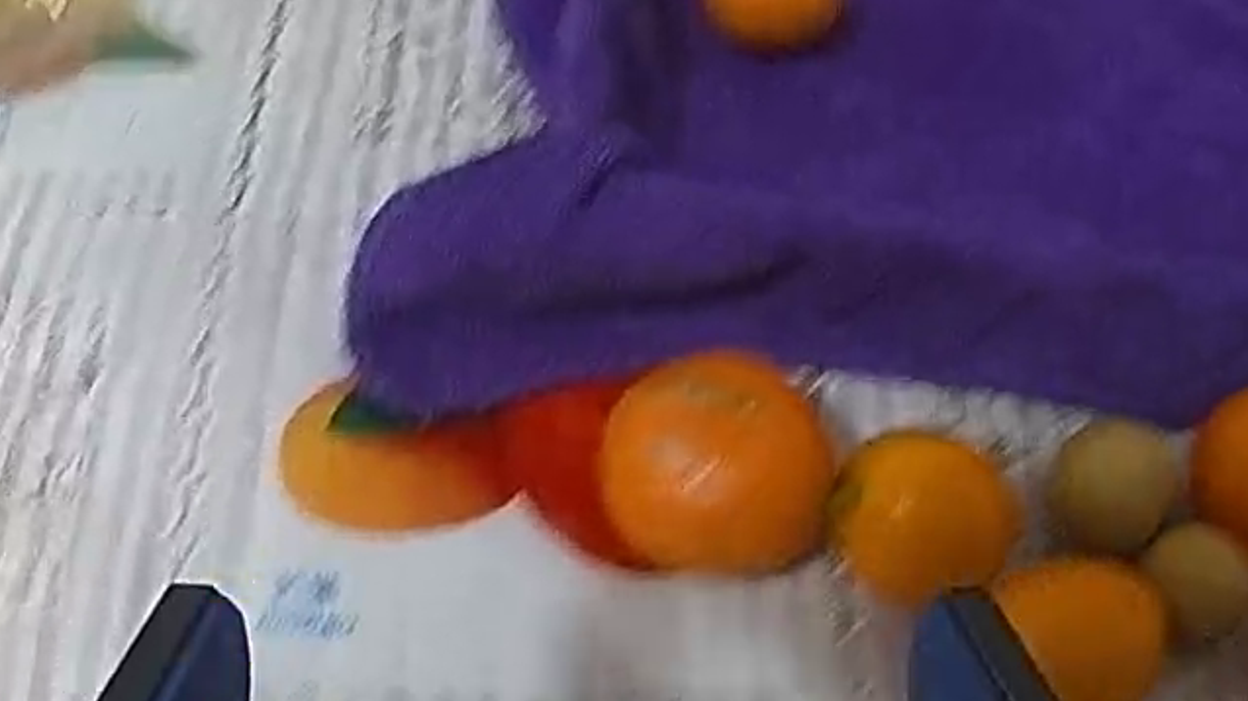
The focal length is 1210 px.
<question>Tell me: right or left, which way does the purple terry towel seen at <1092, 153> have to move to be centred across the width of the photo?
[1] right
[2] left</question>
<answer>[2] left</answer>
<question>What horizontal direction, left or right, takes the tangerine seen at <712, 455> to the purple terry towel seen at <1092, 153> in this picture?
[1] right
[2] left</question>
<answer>[1] right</answer>
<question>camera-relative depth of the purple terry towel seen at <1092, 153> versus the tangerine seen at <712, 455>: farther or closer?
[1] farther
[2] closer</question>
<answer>[1] farther</answer>
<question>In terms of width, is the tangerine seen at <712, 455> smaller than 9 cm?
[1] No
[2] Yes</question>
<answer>[2] Yes</answer>
